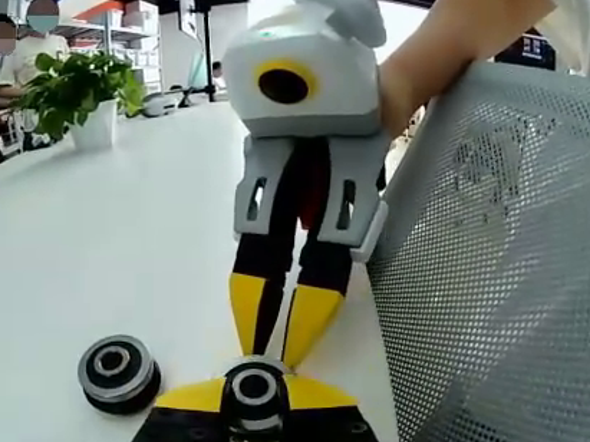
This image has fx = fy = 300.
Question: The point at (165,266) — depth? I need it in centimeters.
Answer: Around 22.4 centimeters.

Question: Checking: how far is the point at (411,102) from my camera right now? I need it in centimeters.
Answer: Around 21.7 centimeters.

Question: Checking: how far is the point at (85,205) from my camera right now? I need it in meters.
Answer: Around 0.334 meters.

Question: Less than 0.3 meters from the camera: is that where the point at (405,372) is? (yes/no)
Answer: Yes.

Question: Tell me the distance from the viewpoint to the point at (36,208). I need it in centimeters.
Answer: Around 32.9 centimeters.

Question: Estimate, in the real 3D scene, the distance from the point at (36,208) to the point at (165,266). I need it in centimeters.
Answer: Around 30.3 centimeters.

